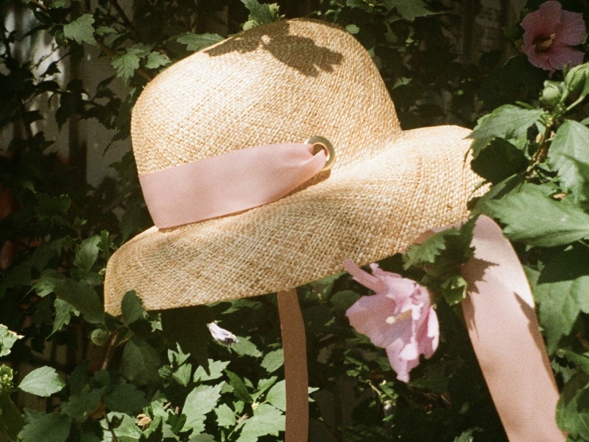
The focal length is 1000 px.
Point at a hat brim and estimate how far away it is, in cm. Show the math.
Position in the image: (304, 228)
Edges: (104, 299), (470, 168)
Size in the image = √((470 − 104)² + (299 − 168)²) = 389 px
True size ≈ 29.2 cm
Distance from the camera = focal length × true size ÷ size in the image = 1000 × 29.2 ÷ 389 = 75.1 cm
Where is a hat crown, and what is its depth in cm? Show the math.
Position in the image: (265, 98)
Edges: (133, 114), (382, 81)
Size in the image = √((382 − 133)² + (114 − 81)²) = 251 px
True size ≈ 22.0 cm
Distance from the camera = focal length × true size ÷ size in the image = 1000 × 22.0 ÷ 251 = 87.6 cm
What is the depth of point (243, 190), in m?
0.811
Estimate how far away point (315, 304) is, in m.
1.143
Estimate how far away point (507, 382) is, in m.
0.667
